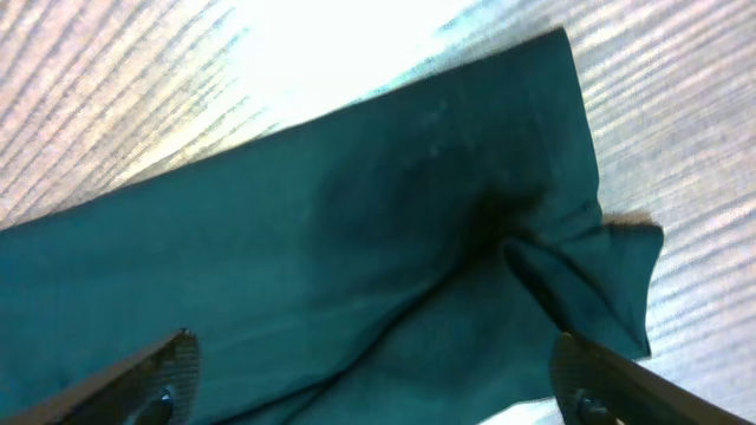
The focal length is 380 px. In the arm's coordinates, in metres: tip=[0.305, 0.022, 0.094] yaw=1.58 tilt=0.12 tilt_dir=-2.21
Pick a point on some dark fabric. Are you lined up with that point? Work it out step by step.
Dark fabric: pixel (376, 254)
Where the gripper would land: (395, 209)
Offset right in the picture ≈ -0.009 m
Offset up in the picture ≈ -0.025 m
Picture right, in the arm's axes = (cos(yaw), sin(yaw)) = (cos(1.58), sin(1.58)) = (-0.009, 1.000)
Picture up, in the arm's axes = (-sin(yaw), cos(yaw)) = (-1.000, -0.009)
Move = offset right × picture right + offset up × picture up = -0.009 × (-0.009, 1.000) + (-0.025) × (-1.000, -0.009) = (0.025, -0.009) m
Goal = tip + move = (0.305, 0.022) + (0.025, -0.009) = (0.330, 0.013) m
Length of the move = √(0.025² + (-0.009)²) = 0.027 m
Lined up (within 0.02 m)? 0.027 ≥ 0.02, so no
